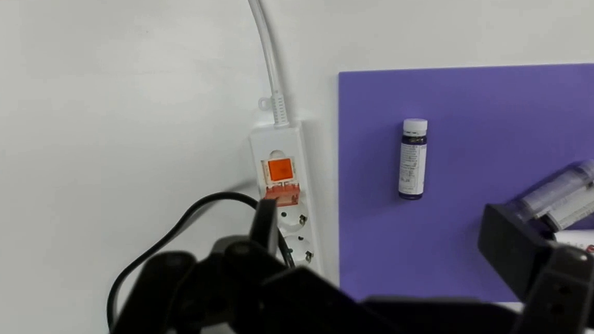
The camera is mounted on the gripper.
**So how far away from us is the smooth table at [106, 112] in this picture (m)? Leave out the unit.**
0.400

**From the camera's viewpoint, is the spot at [166, 333] closer in than the spot at [136, 211]?**
yes

**I want to know how far the spot at [403, 243] is from the camera. Answer in m. Leave out the unit.**
0.416

**How far away from the viewer does the spot at [216, 182] sit (m)? Leave out the unit.**
0.414

